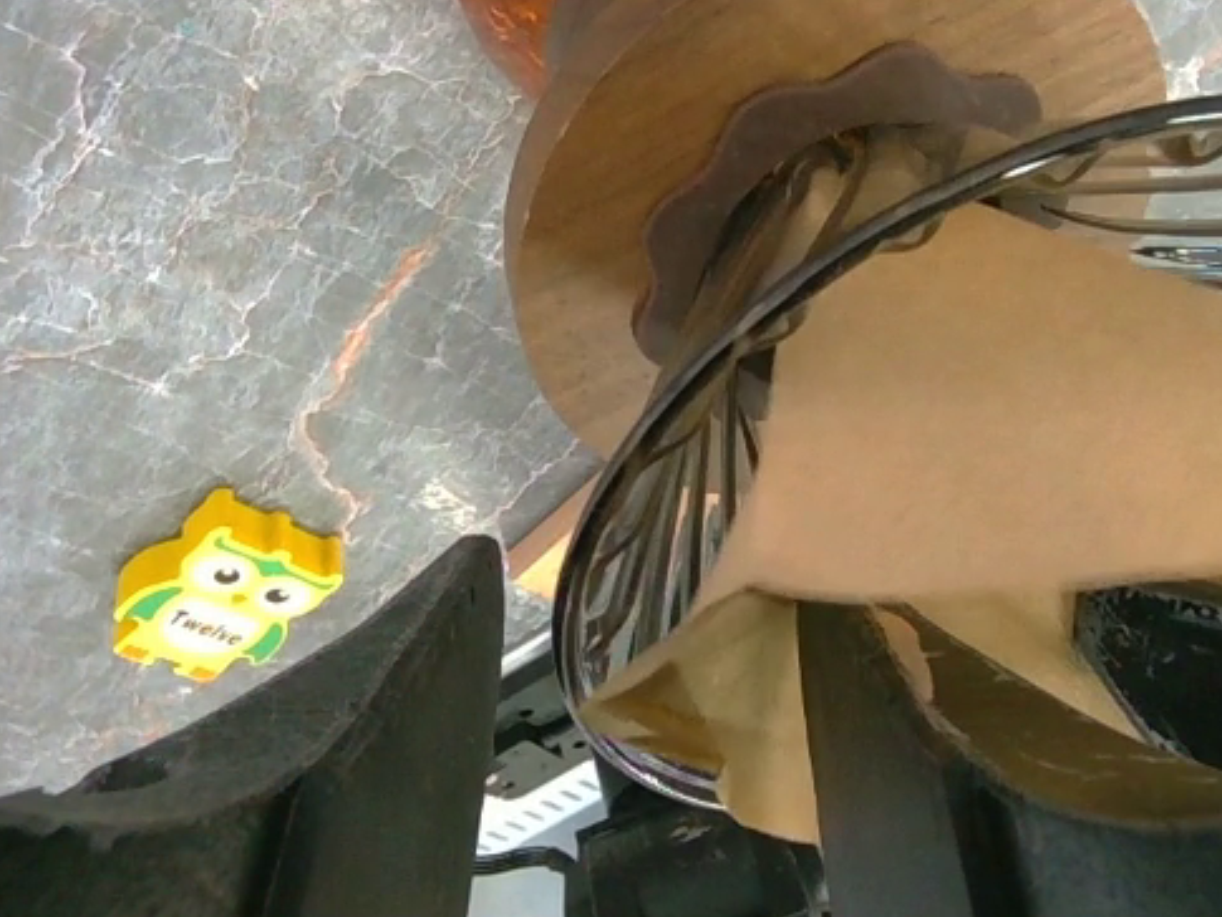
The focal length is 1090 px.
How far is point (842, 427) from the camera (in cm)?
11.6
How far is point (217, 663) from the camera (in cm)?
37.5
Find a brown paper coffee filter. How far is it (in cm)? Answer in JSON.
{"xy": [1062, 424], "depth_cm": 11.4}
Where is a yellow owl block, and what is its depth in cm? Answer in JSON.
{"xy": [215, 585], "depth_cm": 34.9}
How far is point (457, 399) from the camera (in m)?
0.346
